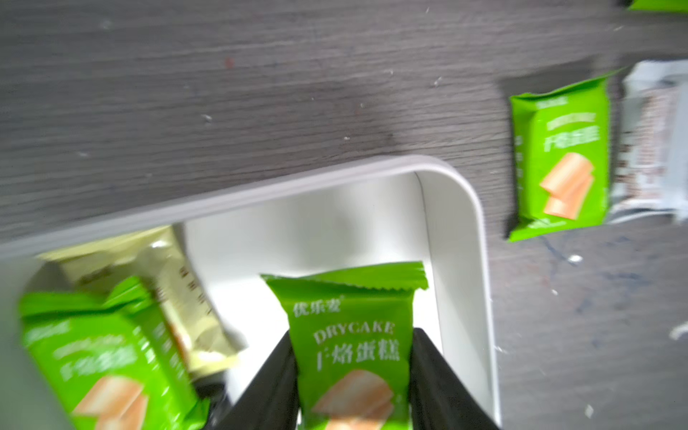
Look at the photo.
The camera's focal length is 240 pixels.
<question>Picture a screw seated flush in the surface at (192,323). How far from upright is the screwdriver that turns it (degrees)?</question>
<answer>65 degrees</answer>
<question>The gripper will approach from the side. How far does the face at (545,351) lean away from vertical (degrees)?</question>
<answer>90 degrees</answer>
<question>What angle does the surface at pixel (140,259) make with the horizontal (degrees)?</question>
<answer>19 degrees</answer>
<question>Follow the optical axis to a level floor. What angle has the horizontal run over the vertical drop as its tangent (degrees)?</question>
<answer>13 degrees</answer>
